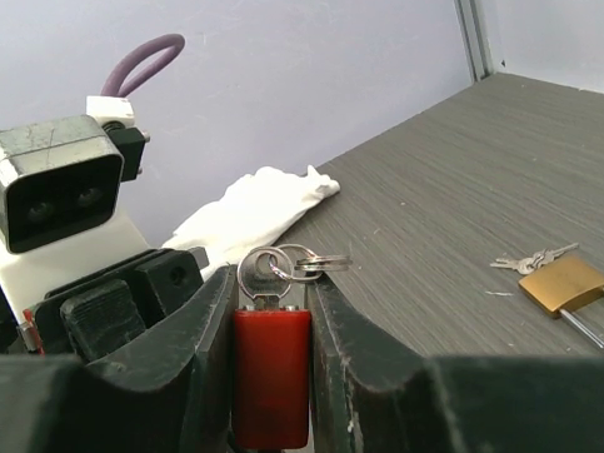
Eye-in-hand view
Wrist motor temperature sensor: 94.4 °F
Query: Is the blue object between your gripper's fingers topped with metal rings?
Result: It does have metal rings at its top, but the object is red, not blue.
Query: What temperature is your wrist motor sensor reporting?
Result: 94.4 °F
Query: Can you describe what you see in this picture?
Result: Dark gripper fingers hold a red object with metal rings above a grey-brown table, with a white cloth, a brass-coloured padlock and some keys on it, and part of a robot arm at the left.
Query: I'd like the distance from the camera to the key at [269, 275]. Tell me briefly.
Result: 13.2cm from the camera.
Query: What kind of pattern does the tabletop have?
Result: Fine wood-grain streaks
